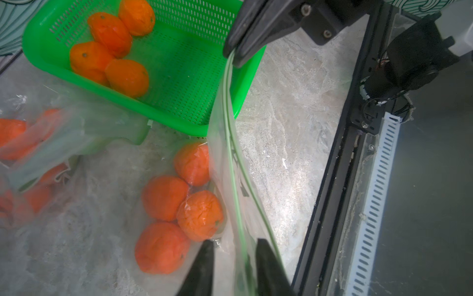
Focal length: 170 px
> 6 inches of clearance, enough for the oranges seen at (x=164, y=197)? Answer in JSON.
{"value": true}
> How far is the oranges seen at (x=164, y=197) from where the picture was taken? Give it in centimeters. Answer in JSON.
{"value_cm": 26.4}
